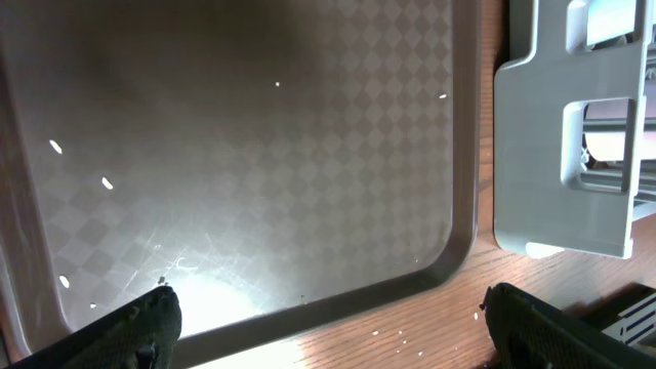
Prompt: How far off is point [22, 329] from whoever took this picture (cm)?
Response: About 15.9 cm from the camera.

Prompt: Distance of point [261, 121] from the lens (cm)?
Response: About 20.4 cm.

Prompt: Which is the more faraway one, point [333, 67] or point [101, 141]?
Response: The more distant is point [333, 67].

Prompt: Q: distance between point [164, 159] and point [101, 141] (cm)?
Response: 3.0 cm or so.

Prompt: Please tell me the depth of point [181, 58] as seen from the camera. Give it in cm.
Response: The depth is 18.1 cm.

